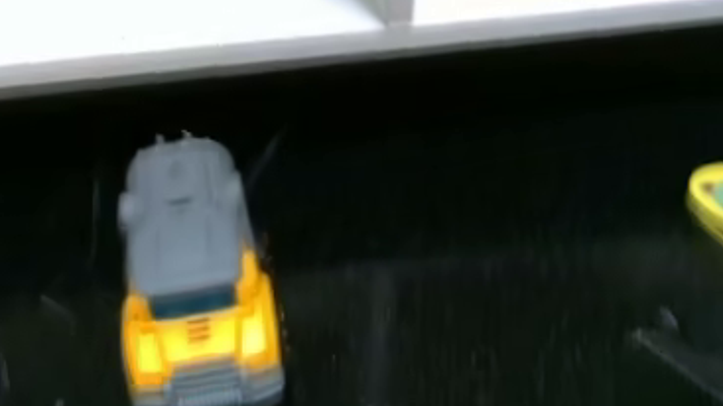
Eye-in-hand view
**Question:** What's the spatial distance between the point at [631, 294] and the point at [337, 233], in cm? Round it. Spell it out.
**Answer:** Fourteen centimetres

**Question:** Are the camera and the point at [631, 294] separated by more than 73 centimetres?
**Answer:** No

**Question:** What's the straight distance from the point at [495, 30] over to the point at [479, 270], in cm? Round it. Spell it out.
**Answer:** Eleven centimetres

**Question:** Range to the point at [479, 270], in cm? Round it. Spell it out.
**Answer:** Thirty-two centimetres

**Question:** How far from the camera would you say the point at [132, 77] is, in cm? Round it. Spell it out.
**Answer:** Twenty-nine centimetres

